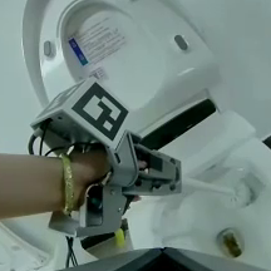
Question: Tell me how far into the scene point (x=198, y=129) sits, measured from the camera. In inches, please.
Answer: 17.9 in

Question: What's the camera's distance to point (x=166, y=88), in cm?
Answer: 42.5 cm

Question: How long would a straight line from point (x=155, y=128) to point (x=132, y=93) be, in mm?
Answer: 114 mm

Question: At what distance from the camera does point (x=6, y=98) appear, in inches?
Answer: 24.5 in

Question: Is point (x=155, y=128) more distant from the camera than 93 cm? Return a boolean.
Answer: false

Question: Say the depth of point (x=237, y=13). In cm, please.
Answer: 54.1 cm

